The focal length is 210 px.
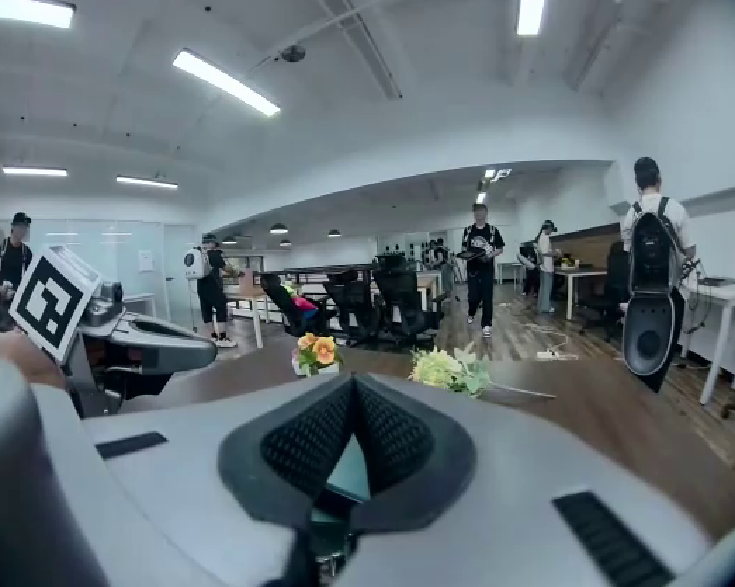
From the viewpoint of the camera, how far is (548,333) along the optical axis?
2296mm

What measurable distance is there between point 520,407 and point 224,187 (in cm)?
555.2

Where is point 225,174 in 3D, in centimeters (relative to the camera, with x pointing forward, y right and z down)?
(371.2, -315.7, -258.6)

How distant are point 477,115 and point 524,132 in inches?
24.35

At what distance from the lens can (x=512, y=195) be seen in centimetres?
418.8

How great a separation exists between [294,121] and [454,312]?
4.43m

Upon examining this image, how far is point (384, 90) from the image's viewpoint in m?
2.11

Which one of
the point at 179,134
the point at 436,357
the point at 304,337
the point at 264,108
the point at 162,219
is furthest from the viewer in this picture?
the point at 162,219

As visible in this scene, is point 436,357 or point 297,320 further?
point 297,320

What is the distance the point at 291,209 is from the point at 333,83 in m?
2.19

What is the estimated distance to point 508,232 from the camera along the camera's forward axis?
14.619 feet

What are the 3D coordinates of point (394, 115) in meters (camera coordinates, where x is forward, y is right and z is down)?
(2.321, 0.392, -2.413)

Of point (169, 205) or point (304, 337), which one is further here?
point (169, 205)

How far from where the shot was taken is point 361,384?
4.01 inches

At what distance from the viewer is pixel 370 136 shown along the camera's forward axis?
251.4cm

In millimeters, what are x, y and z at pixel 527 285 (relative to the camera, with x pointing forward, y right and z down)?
(4244, 3662, -107)

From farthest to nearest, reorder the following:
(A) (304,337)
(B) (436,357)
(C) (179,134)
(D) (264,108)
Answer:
(C) (179,134), (D) (264,108), (A) (304,337), (B) (436,357)

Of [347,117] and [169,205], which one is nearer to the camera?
[347,117]

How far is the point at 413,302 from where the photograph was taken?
193.8cm

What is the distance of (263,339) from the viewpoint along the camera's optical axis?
301.8cm

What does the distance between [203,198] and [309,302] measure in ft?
15.62

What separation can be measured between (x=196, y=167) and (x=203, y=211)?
3.770 feet

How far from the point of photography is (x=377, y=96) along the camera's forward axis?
232.6 centimetres
